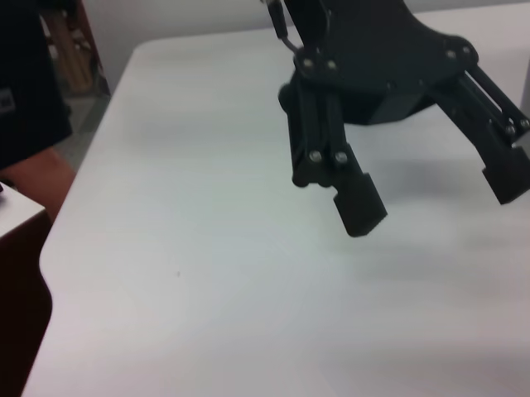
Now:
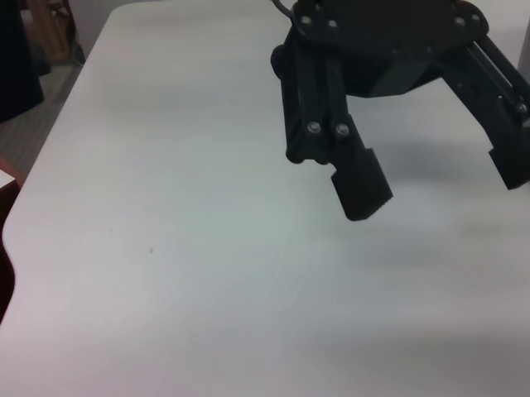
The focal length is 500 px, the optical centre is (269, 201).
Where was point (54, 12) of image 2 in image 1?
[77, 46]
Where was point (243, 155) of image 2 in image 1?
[255, 180]
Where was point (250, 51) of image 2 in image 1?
[261, 82]
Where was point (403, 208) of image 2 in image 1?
[405, 225]
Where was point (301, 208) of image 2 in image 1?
[309, 227]
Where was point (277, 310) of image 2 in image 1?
[288, 323]
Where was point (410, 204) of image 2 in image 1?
[411, 221]
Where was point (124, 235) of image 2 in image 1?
[149, 258]
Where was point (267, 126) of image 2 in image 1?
[278, 152]
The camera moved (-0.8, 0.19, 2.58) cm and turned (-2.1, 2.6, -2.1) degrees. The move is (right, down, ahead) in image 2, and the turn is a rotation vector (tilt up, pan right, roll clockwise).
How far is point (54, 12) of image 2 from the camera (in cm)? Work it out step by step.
In image 1: (77, 46)
Lens distortion: small
Without the rotation = (77, 46) rotated by (2.1, -2.6, 2.1) degrees = (54, 15)
Parallax in y = 15 - 12 = 3 px, too small to triangulate
Depth ≈ 214.6 cm
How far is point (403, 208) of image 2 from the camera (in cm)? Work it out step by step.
In image 1: (405, 225)
Lens distortion: small
Without the rotation = (405, 225) rotated by (2.1, -2.6, 2.1) degrees = (380, 211)
Parallax in x = 380 - 403 = -23 px
Pixels from centre = 380 - 269 = 111 px
Depth = (focal length · move right - pixels from centre · move ahead) / parallax = (500 · (-0.8) - 111 · 2.58) / (-23) = (-400 - 286.38) / (-23) = -686.38 / (-23) = 29.8 cm
